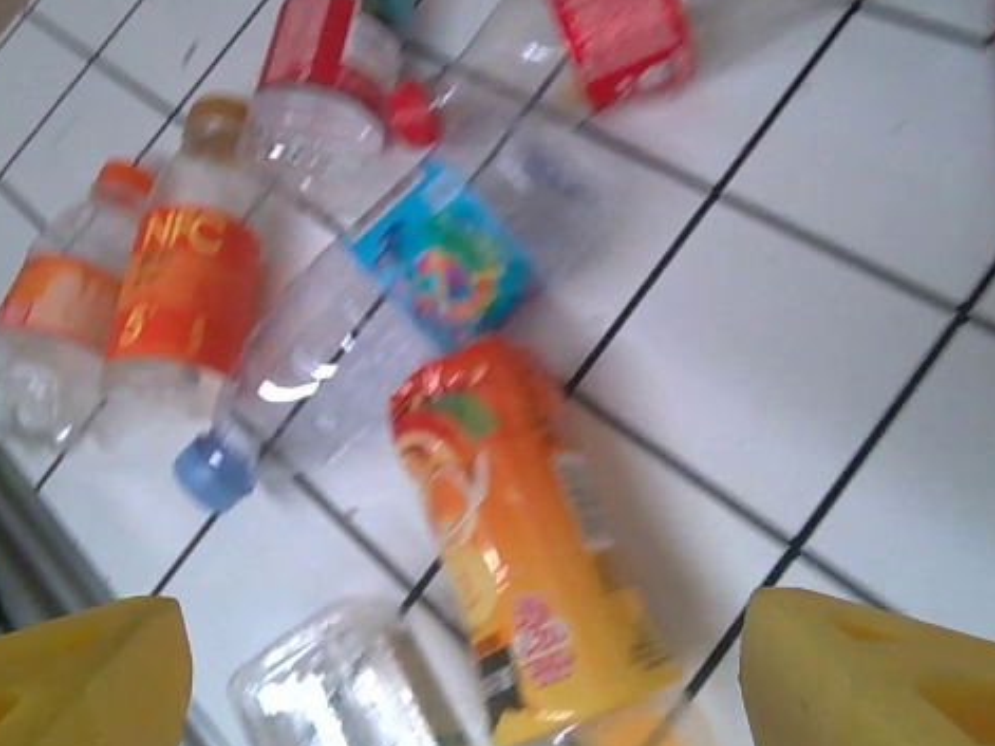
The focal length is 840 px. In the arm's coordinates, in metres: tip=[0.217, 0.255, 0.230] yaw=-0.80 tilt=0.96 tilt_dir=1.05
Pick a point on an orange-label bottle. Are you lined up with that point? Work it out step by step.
Orange-label bottle: at (189, 288)
Going straight down, the gripper lands at: (708, 688)
Offset right in the image ≈ -0.186 m
Offset up in the image ≈ 0.161 m
Image right, in the arm's axes = (cos(yaw), sin(yaw)) = (cos(-0.80), sin(-0.80)) = (0.697, -0.717)
Image up, in the arm's axes = (-sin(yaw), cos(yaw)) = (0.717, 0.697)
Move = offset right * image right + offset up * image up = -0.186 * (0.697, -0.717) + 0.161 * (0.717, 0.697) = (-0.014, 0.246) m
Goal = tip + move = (0.217, 0.255) + (-0.014, 0.246) = (0.203, 0.501) m
Length of the move = sqrt((-0.014)^2 + 0.246^2) = 0.246 m
Lined up (within 0.02 m)? 0.246 >= 0.02, so no
